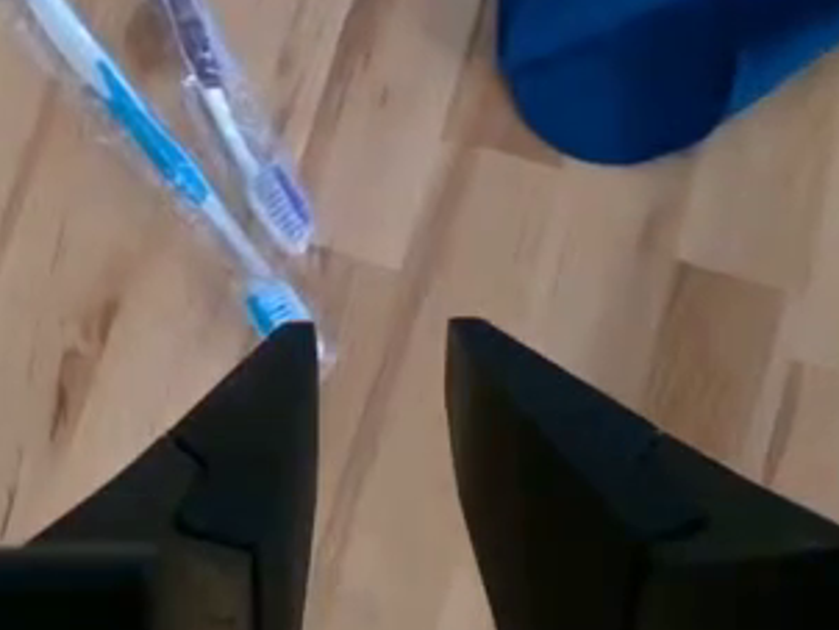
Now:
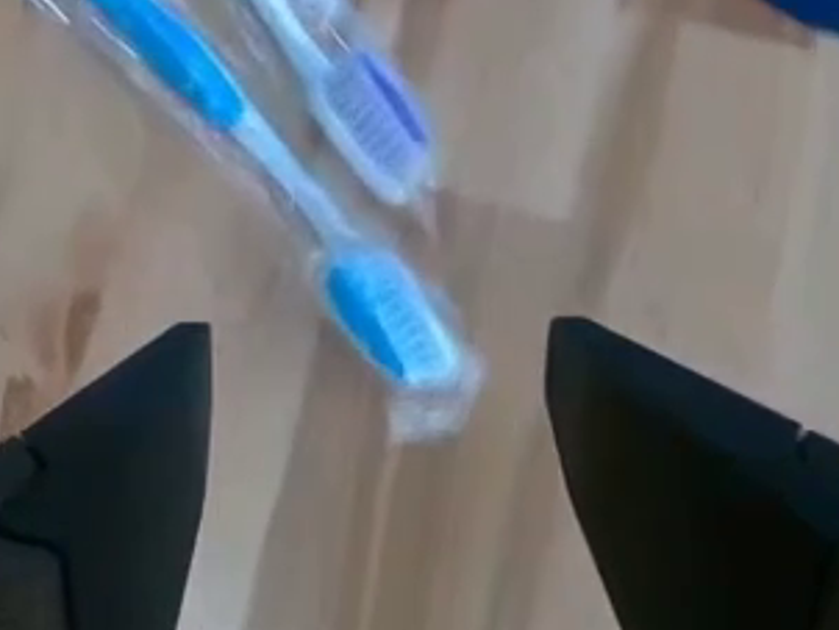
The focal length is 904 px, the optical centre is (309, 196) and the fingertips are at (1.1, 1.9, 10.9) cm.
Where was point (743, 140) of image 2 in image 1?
[512, 225]
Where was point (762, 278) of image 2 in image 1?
[515, 310]
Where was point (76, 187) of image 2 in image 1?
[108, 236]
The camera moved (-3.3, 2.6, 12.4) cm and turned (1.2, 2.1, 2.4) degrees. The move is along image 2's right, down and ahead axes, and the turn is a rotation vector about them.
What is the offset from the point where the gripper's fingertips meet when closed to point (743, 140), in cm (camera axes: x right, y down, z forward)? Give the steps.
Same point in image 1: (512, 225)
Lens distortion: small
Corrected for the turn = (512, 225) rotated by (-1.2, -2.1, -2.4) degrees = (479, 236)
Parallax in x = 479 - 743 = -264 px
Pixels from centre = 479 - 309 = 170 px
Depth = (focal length · move right - pixels from centre · move ahead) / parallax = (904 · (-3.3) - 170 · 12.4) / (-264) = (-2983.2 - 2108) / (-264) = -5091.2 / (-264) = 19.3 cm
Right of the camera = (x - centre x) · depth / focal length = (743 - 309) · 19.3 / 904 = 9.3 cm
Down from the camera = (y - centre y) · depth / focal length = (140 - 196) · 19.3 / 904 = -1.2 cm
From the fingertips = (right, down, depth) - fingertips = (9.3, -1.2, 19.3) - (1.1, 1.9, 10.9) = (8.2, -3.1, 8.4) cm
Is that point where the fingertips would close? no
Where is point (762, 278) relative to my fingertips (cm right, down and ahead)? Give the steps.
Same point in image 1: (515, 310)
Lens distortion: small
Corrected for the turn = (515, 310) rotated by (-1.2, -2.1, -2.4) degrees = (486, 320)
Parallax in x = 486 - 762 = -276 px
Pixels from centre = 486 - 309 = 177 px
Depth = (focal length · move right - pixels from centre · move ahead) / parallax = (904 · (-3.3) - 177 · 12.4) / (-276) = (-2983.2 - 2194.8) / (-276) = -5178 / (-276) = 18.8 cm
Right of the camera = (x - centre x) · depth / focal length = (762 - 309) · 18.8 / 904 = 9.4 cm
Down from the camera = (y - centre y) · depth / focal length = (278 - 196) · 18.8 / 904 = 1.7 cm
From the fingertips = (right, down, depth) - fingertips = (9.4, 1.7, 18.8) - (1.1, 1.9, 10.9) = (8.3, -0.2, 7.9) cm
Is that point where the fingertips would close? no
